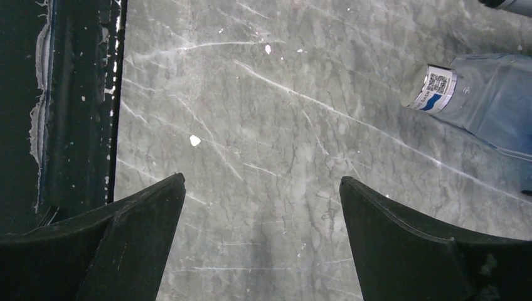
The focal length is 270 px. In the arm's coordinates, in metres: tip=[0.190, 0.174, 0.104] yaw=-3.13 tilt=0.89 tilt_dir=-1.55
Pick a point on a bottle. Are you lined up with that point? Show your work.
Bottle: at (475, 94)
Where the gripper would land if lowered straight down: (266, 171)
Gap right in the image ≈ 0.139 m
Gap up in the image ≈ 0.054 m
Image right, in the arm's axes = (cos(yaw), sin(yaw)) = (cos(-3.13), sin(-3.13)) = (-1.000, -0.012)
Image up, in the arm's axes = (-sin(yaw), cos(yaw)) = (0.012, -1.000)
Move = gap right × image right + gap up × image up = 0.139 × (-1.000, -0.012) + 0.054 × (0.012, -1.000) = (-0.138, -0.056) m
New position = tip + move = (0.190, 0.174) + (-0.138, -0.056) = (0.052, 0.118) m
Distance to move = √((-0.138)² + (-0.056)²) = 0.149 m
Lined up (within 0.02 m)? 0.149 ≥ 0.02, so no
